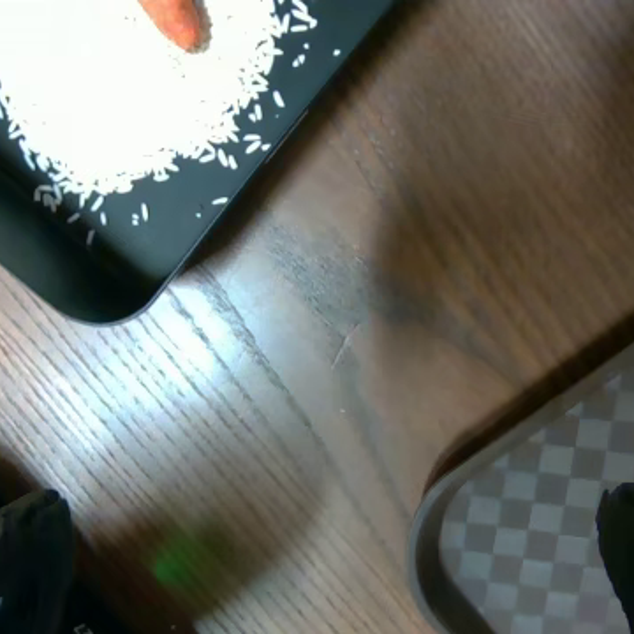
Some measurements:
Operator: To turn away from the carrot seen at [182, 32], should the wrist camera pan left or right?
Robot: right
Operator: Compared with the right side of the image, does the left side show more or less of the carrot seen at [182, 32]?
Robot: more
